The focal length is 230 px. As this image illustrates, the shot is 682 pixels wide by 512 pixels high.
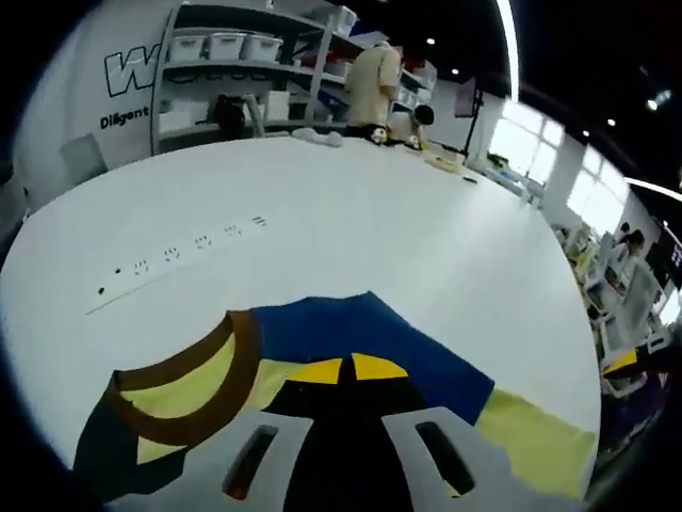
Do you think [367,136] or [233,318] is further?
[367,136]

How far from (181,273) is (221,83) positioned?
2.52 meters

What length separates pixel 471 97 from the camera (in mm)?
1196

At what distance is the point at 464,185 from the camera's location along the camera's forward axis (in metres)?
0.81

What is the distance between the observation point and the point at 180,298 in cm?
16.2

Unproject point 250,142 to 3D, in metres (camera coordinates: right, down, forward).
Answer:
(-0.340, -0.406, 0.685)

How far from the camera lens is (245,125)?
156.7cm

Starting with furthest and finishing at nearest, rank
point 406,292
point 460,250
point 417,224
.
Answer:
point 417,224 → point 460,250 → point 406,292

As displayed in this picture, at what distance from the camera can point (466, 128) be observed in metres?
3.96

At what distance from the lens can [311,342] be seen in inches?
6.24

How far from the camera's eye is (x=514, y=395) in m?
0.14

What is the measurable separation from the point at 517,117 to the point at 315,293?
225.51 inches

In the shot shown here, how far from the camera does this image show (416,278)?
10.06 inches

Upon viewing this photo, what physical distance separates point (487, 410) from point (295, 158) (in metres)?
0.65

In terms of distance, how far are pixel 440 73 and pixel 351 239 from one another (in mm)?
5910

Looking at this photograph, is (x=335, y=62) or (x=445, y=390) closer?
(x=445, y=390)

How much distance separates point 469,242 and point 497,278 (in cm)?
9.7

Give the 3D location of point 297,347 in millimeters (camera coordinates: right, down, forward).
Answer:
(-35, 66, 153)

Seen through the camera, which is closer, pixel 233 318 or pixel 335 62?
pixel 233 318

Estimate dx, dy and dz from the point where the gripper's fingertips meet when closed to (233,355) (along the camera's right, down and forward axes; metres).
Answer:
(-0.076, 0.019, 0.009)

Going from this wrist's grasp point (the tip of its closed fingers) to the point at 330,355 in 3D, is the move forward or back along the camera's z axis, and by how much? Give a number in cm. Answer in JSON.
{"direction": "forward", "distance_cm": 3.1}

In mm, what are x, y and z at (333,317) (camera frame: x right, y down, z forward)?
(-11, 50, 181)

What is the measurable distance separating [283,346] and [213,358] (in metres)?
0.05

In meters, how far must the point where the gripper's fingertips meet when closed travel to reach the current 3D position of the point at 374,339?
0.06

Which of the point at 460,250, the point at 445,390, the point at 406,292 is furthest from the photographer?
the point at 460,250

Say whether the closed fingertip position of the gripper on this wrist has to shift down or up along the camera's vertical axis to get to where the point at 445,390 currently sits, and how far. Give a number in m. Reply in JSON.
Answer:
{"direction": "down", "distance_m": 0.054}

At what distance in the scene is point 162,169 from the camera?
39.5cm
